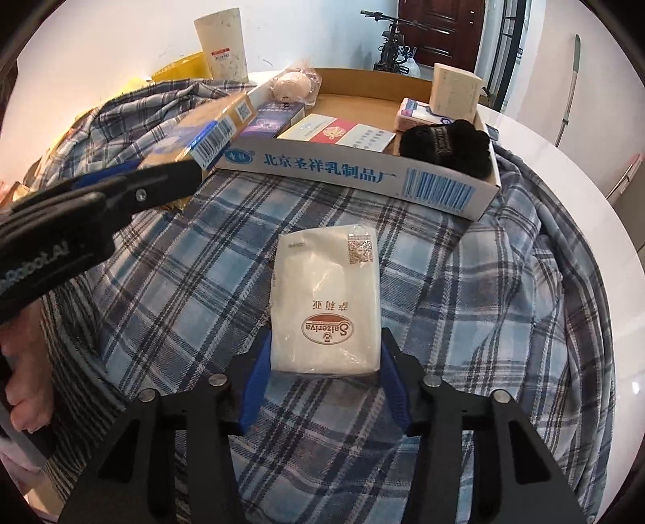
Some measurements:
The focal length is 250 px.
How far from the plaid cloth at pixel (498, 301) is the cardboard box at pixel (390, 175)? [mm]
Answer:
Estimated: 104 millimeters.
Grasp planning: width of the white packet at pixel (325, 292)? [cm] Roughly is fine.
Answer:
Maybe 5 centimeters.
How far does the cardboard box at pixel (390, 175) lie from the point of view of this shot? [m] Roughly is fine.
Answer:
The cardboard box at pixel (390, 175) sits about 0.15 meters away.
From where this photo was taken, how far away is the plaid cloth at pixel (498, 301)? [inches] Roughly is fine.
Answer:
The camera is 4 inches from the plaid cloth at pixel (498, 301).
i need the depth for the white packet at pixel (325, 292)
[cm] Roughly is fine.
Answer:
It's 12 centimeters away.
